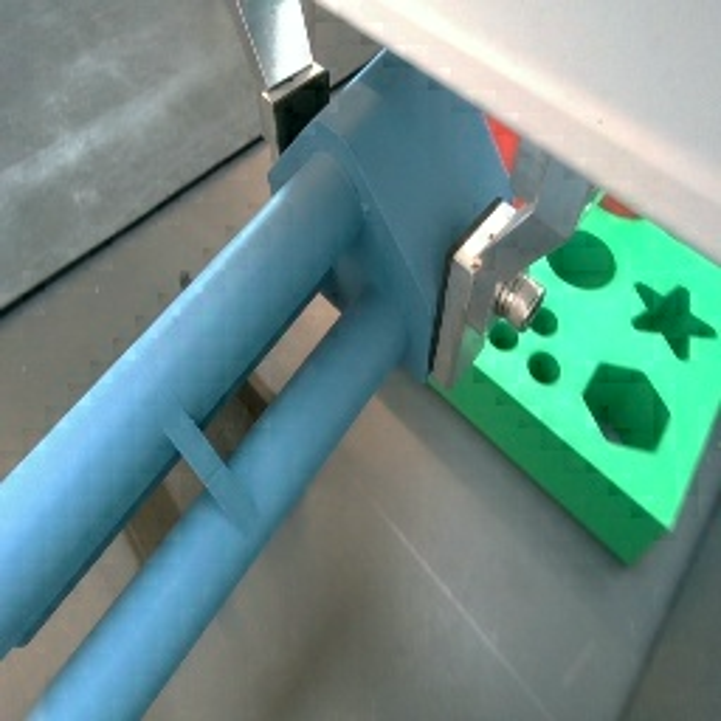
<question>Find the real distance, not the image one, between the surface at x=63, y=156 and the surface at x=170, y=384. Answer in cm.</question>
<answer>42.7 cm</answer>
<question>Find the real distance, not the image one, between the surface at x=297, y=187 and the surface at x=35, y=598. Answer in cm.</question>
<answer>9.0 cm</answer>
<question>Find the real distance, not the image one, between the surface at x=159, y=345 and the surface at x=477, y=398. Answer in cm.</question>
<answer>25.3 cm</answer>
<question>depth of the surface at x=159, y=345
Answer in cm.</question>
<answer>9.8 cm</answer>
<question>Who's farther from the camera here, the surface at x=477, y=398 or the surface at x=297, y=187?</question>
<answer>the surface at x=477, y=398</answer>
<question>What's the z-distance of the surface at x=63, y=156 from the camera (cm)?</question>
<answer>41.8 cm</answer>
<question>From the camera, how far is the surface at x=35, y=598 (cm)?</question>
<answer>8.7 cm</answer>
<question>What distance is the surface at x=170, y=384 from the camera at (cm)?</question>
<answer>9.7 cm</answer>
